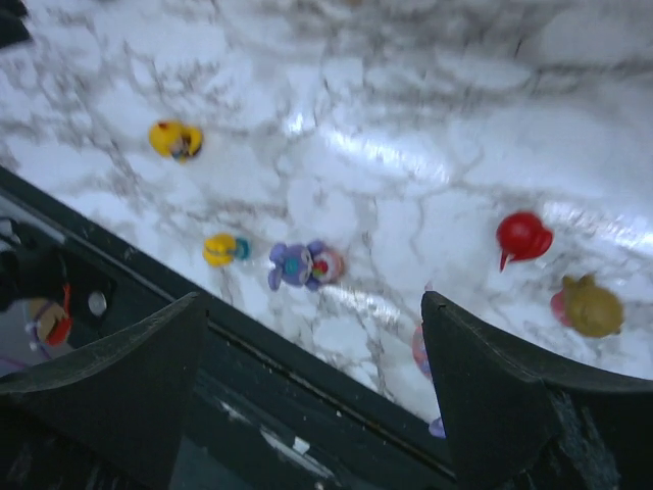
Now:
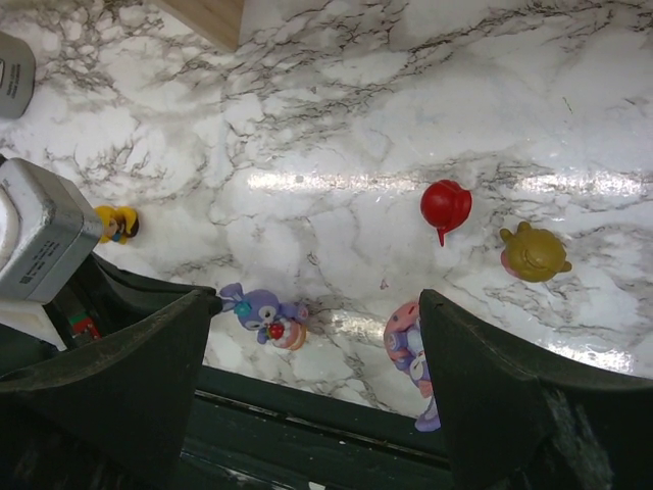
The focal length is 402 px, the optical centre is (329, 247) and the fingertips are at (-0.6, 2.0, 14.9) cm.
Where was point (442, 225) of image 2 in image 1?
[511, 253]
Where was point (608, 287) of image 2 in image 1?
[645, 361]
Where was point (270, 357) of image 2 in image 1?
[295, 317]
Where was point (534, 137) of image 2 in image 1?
[629, 197]
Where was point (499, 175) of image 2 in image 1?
[579, 222]
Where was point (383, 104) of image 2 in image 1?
[488, 114]
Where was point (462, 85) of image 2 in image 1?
[576, 122]
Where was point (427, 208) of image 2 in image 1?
[504, 233]
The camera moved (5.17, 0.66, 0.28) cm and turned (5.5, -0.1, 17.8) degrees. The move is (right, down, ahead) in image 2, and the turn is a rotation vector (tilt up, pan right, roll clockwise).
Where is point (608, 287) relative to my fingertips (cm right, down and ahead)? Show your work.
Match in image 1: (645, 361)
Lens distortion: small
Corrected for the turn = (645, 361) rotated by (-5.5, 0.1, -17.8) degrees = (679, 297)
Shift in x = 679 - 608 = 71 px
Pixels from centre = 679 - 329 = 350 px
Depth = (focal length * move right - pixels from centre * move ahead) / shift = (402 * 5.17 - 350 * 0.28) / 71 = (2078.34 - 98) / 71 = 1980.34 / 71 = 27.9 cm
Right of the camera ≈ 19.7 cm
Down from the camera ≈ 2.8 cm
Offset = (right, down, depth) - fingertips = (19.7, 2.8, 27.9) - (-0.6, 2.0, 14.9) = (20.3, 0.8, 13.0) cm
Between the fingers? no
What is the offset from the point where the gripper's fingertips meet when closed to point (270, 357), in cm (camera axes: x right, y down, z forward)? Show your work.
Match in image 1: (295, 317)
Lens distortion: small
Corrected for the turn = (295, 317) rotated by (-5.5, 0.1, -17.8) degrees = (325, 364)
Shift in x = 325 - 270 = 55 px
Pixels from centre = 325 - 329 = -4 px
Depth = (focal length * move right - pixels from centre * move ahead) / shift = (402 * 5.17 - (-4) * 0.28) / 55 = (2078.34 - (-1.12)) / 55 = 2079.46 / 55 = 37.8 cm
Right of the camera = (x - centre x) * depth / focal length = (270 - 329) * 37.8 / 402 = -5.5 cm
Down from the camera = (y - centre y) * depth / focal length = (357 - 247) * 37.8 / 402 = 10.3 cm
Offset = (right, down, depth) - fingertips = (-5.5, 10.3, 37.8) - (-0.6, 2.0, 14.9) = (-4.9, 8.3, 22.9) cm
Between the fingers? no
